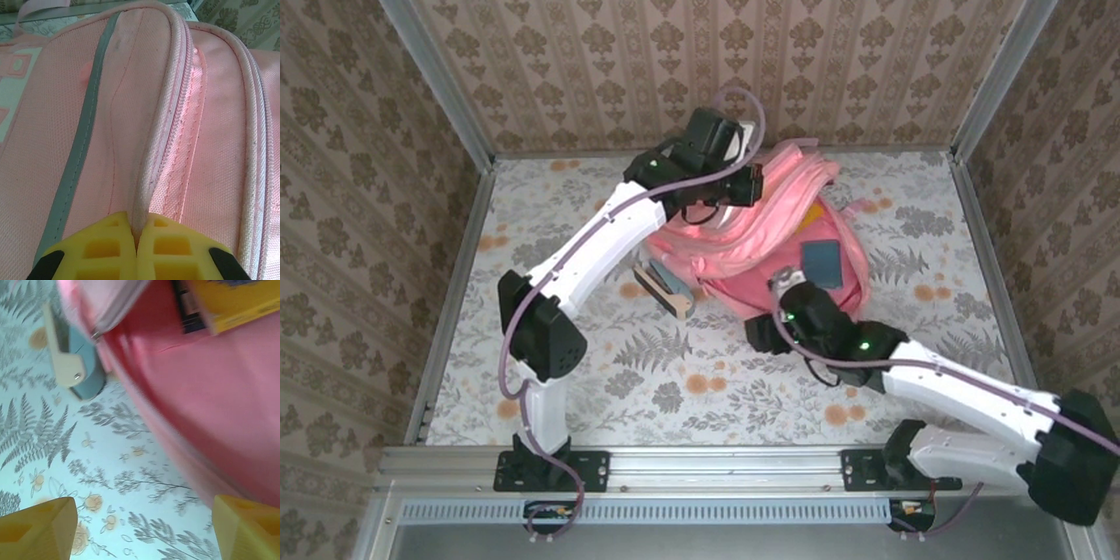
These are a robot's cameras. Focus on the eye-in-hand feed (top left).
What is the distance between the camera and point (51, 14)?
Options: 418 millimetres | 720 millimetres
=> 418 millimetres
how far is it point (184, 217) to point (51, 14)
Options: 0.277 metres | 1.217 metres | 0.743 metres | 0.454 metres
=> 0.454 metres
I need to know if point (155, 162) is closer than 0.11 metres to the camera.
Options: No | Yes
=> Yes
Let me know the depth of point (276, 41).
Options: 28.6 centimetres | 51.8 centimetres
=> 51.8 centimetres
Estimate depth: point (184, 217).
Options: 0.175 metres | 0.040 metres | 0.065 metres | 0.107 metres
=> 0.107 metres
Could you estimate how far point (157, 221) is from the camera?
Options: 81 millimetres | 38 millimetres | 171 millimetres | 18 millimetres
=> 81 millimetres
